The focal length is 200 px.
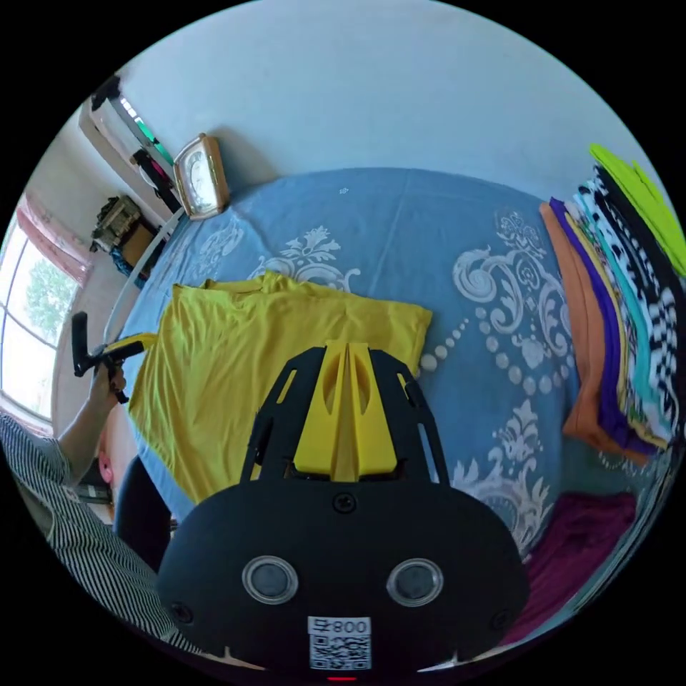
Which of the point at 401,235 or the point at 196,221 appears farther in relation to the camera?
the point at 196,221

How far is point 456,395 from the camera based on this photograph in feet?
1.012

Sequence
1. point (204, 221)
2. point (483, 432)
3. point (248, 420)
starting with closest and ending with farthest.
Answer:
point (483, 432), point (248, 420), point (204, 221)

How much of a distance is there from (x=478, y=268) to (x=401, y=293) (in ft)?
0.622

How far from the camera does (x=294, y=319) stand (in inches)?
17.32

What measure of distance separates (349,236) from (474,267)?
1.084ft

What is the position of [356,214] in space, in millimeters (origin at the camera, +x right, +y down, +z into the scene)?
(29, -408, 525)

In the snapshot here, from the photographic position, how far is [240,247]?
0.657 metres

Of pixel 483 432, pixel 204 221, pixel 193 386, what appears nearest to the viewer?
pixel 483 432

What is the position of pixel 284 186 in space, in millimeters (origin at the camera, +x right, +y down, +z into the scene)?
(-296, -776, 747)

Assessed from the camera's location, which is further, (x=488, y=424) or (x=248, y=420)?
(x=248, y=420)

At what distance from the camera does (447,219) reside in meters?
0.432

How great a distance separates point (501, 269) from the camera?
0.353 m

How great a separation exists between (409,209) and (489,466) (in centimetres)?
63.6

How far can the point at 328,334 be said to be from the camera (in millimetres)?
404

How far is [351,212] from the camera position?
0.534 m

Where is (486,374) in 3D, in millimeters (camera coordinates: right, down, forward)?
(247, 42, 303)

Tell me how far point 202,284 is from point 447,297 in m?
0.781

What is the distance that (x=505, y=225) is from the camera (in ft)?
1.252

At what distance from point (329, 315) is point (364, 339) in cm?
9.7

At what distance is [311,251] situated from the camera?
1.714 ft

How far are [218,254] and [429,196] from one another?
838 millimetres
